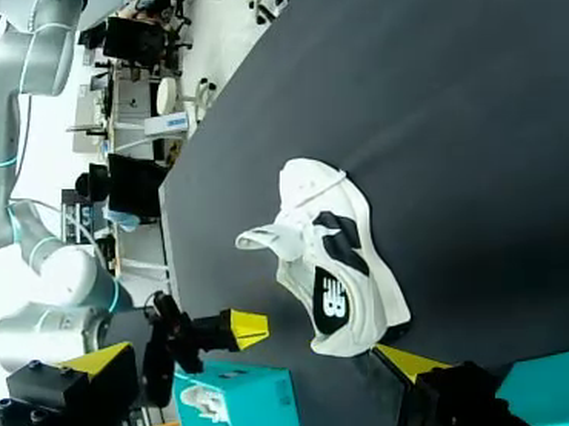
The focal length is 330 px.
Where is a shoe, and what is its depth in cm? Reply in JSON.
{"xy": [332, 266], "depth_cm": 35.4}
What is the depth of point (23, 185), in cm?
284.1
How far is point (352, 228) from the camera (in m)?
0.39
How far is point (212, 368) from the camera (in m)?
0.72
